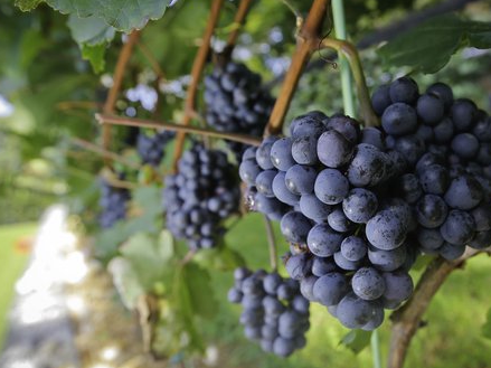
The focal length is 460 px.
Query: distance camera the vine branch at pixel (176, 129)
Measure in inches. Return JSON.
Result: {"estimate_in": 9.5}
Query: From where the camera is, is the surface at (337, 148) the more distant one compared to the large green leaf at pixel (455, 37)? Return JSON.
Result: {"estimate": false}
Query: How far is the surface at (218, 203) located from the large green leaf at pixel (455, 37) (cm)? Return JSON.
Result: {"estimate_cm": 16.2}
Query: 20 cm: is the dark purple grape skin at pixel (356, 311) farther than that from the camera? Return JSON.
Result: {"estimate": false}
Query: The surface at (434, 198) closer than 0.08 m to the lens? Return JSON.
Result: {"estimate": false}
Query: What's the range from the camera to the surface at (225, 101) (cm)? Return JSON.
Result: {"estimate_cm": 28.8}
